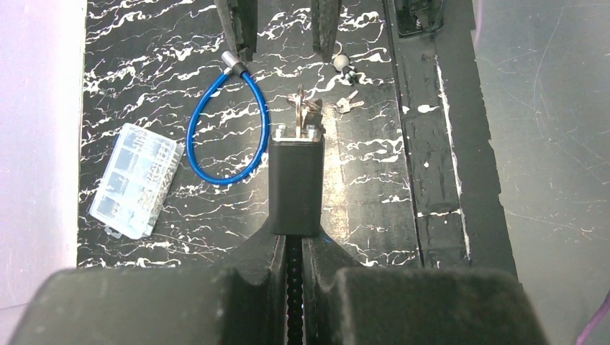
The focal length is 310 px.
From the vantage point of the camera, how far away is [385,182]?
1.623 feet

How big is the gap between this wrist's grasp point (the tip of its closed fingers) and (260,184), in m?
0.42

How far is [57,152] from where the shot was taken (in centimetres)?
68.8

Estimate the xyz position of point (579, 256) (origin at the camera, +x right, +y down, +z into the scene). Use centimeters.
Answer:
(36.9, 10.7, 40.5)

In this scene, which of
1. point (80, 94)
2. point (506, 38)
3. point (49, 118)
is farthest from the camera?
point (80, 94)

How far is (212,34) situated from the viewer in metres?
0.64

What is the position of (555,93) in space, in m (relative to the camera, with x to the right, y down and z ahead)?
(0.367, -0.117, 0.439)

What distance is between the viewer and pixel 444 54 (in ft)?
1.62

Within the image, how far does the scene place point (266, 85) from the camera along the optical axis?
0.59 metres

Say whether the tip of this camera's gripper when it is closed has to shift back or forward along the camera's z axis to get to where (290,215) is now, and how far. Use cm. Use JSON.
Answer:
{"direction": "back", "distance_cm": 5.1}

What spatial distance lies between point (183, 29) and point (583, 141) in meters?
0.74

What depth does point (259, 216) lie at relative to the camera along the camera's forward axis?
552 millimetres

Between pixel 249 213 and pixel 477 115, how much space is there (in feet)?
1.32

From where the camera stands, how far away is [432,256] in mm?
459

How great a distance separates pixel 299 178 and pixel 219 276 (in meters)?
0.06

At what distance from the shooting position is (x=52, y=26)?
71.5 cm

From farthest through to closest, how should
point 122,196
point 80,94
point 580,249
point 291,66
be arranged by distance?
point 80,94 > point 122,196 > point 291,66 > point 580,249

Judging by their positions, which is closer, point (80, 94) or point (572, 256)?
point (572, 256)

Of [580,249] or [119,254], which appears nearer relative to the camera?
[580,249]

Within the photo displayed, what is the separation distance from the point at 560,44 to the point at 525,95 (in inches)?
3.45

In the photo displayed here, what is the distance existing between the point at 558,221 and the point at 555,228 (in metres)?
0.01

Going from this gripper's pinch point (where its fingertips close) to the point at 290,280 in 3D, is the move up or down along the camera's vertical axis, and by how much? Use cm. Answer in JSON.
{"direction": "down", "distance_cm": 1.9}

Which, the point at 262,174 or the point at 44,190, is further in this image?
the point at 44,190

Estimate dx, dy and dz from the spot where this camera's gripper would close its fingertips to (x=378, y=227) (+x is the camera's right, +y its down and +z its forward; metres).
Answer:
(0.127, 0.064, 0.338)

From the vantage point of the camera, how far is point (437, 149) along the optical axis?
1.568 ft

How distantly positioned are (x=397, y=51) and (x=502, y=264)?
0.36 metres

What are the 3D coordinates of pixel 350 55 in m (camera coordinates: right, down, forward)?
(0.090, -0.210, 0.543)
